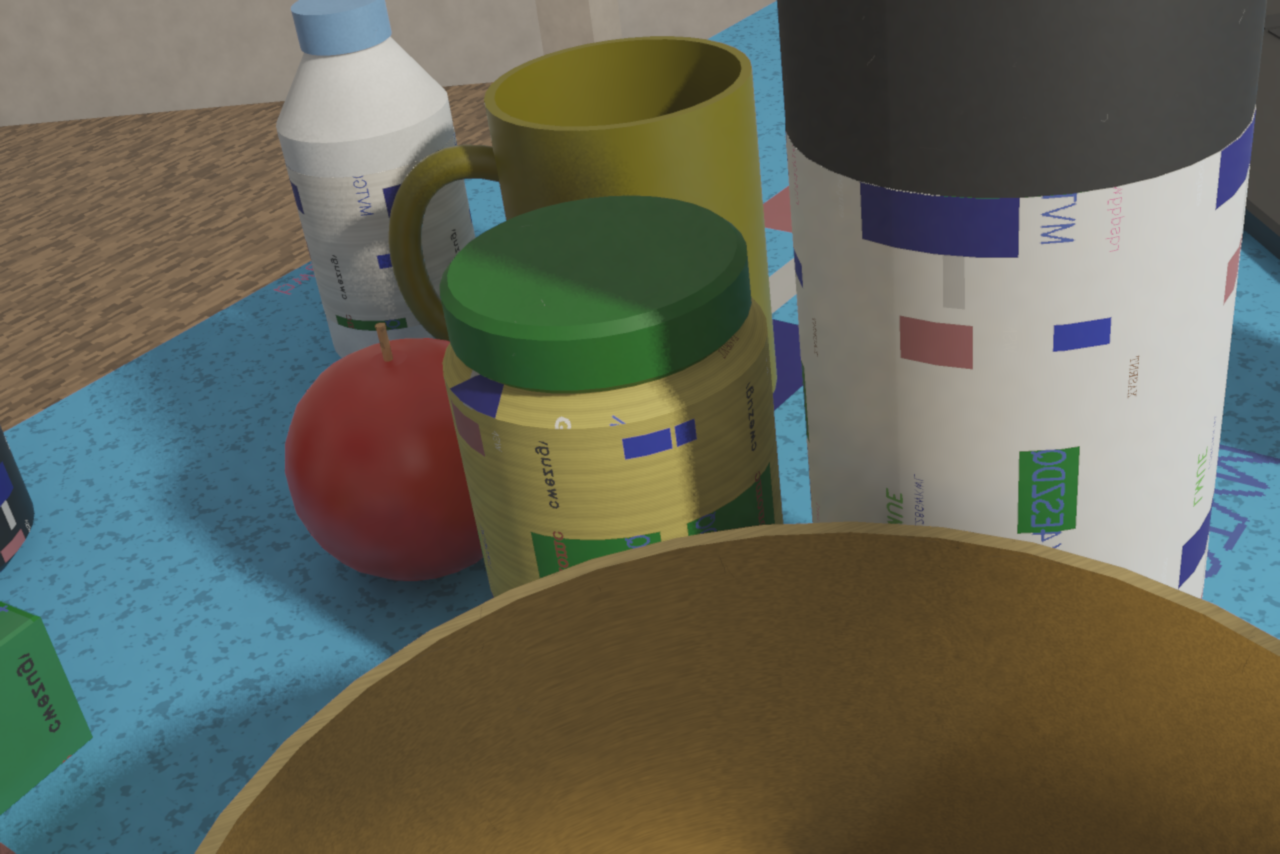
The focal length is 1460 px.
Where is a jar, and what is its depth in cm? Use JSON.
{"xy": [608, 383], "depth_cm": 27.9}
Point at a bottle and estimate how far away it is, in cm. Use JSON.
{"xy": [361, 164], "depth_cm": 46.8}
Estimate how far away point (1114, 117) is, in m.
0.21
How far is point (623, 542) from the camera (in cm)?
29.5
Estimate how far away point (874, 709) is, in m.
0.26
